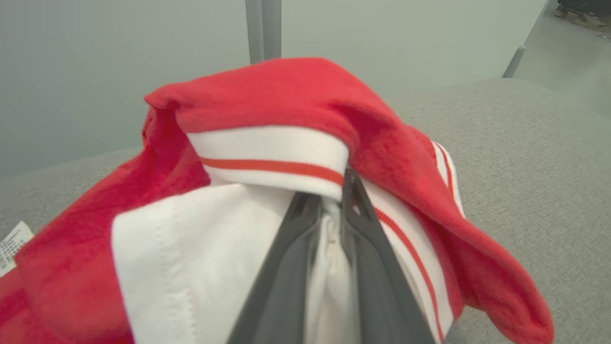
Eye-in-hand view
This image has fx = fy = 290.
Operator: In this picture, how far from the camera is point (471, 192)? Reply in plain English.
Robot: 277 mm.
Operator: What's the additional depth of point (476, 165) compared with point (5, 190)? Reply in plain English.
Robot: About 63 mm.
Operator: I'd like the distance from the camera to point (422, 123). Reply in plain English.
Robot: Point (422, 123) sits about 353 mm away.
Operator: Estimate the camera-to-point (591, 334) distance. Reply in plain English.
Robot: 183 mm or so.
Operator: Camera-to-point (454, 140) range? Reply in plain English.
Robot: I'd estimate 338 mm.
